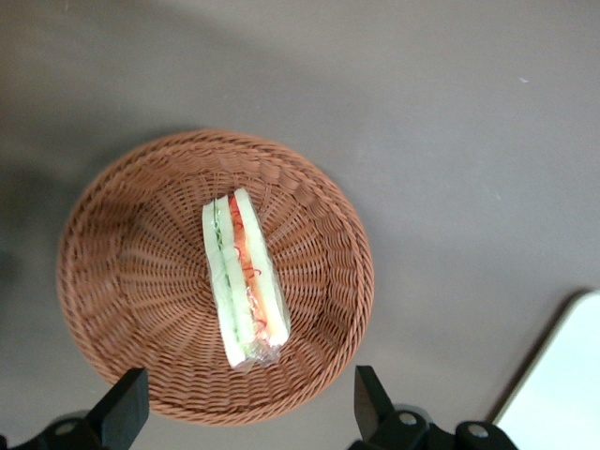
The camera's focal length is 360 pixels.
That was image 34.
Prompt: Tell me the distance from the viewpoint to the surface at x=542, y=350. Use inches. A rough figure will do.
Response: 17

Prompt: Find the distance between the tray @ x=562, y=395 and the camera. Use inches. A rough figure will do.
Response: 18

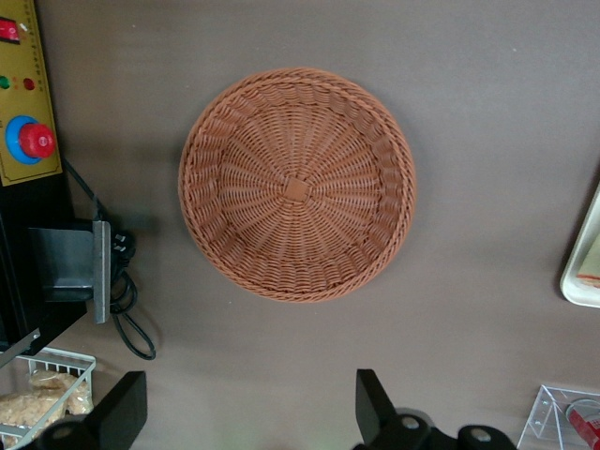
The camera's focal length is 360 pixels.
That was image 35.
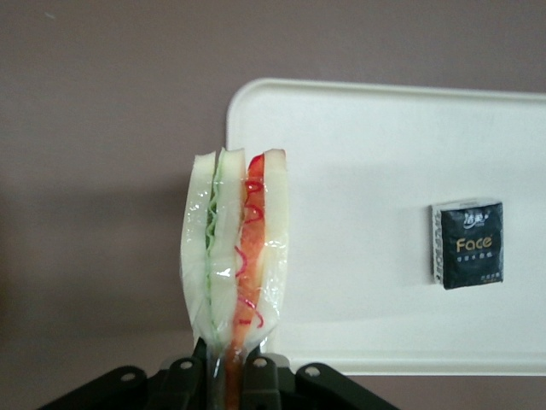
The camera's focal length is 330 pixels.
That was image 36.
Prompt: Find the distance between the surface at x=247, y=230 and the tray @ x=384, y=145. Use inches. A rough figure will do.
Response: 8

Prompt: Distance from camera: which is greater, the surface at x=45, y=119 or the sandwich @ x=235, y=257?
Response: surface at x=45, y=119

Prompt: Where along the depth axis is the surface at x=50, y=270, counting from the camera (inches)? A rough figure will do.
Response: 12

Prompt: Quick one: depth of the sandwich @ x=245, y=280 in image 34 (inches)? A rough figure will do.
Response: 11

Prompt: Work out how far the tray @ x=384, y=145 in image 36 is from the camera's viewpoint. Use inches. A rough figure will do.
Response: 12

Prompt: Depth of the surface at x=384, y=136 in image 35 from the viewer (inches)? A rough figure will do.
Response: 16

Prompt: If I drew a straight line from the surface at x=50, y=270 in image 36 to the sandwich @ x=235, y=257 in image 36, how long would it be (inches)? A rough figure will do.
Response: 10

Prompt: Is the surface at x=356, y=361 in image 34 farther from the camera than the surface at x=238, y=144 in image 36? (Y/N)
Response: Y

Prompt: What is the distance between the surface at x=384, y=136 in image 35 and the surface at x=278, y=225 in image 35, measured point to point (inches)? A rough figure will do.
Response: 7

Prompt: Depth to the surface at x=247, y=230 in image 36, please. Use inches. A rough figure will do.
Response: 5

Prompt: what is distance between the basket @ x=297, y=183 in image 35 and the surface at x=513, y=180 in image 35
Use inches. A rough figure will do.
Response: 11

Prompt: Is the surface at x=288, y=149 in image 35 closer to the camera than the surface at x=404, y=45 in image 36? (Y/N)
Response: N

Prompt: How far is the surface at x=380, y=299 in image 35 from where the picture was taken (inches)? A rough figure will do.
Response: 21

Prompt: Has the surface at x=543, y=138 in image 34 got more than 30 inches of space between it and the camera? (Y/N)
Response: N

